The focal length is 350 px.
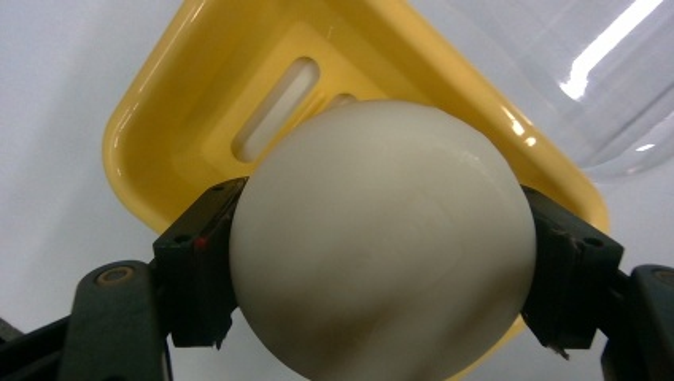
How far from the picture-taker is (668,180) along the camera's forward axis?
12.5 cm

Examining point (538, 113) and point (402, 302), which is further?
point (538, 113)

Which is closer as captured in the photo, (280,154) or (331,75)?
(280,154)

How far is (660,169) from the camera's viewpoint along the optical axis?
124 mm

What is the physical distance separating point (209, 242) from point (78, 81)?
10.8 centimetres

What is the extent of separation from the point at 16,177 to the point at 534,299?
19.5 cm

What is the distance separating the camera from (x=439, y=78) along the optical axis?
0.291 ft

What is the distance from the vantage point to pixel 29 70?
0.132 meters

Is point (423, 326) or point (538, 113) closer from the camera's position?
point (423, 326)

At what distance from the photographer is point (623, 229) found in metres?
0.131

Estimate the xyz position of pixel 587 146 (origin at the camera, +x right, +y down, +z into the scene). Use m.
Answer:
(0.090, -0.016, 0.123)

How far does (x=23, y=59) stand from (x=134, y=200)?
0.084m

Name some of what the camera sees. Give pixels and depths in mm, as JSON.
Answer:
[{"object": "yellow soap dish", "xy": [182, 103], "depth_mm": 108}]

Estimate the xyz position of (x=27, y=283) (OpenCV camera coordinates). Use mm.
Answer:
(-144, 43, 159)

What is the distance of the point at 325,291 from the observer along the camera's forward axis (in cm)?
7.4

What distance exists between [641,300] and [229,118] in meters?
0.119

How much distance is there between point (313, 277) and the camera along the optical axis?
0.073 meters

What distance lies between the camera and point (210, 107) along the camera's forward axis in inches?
4.64
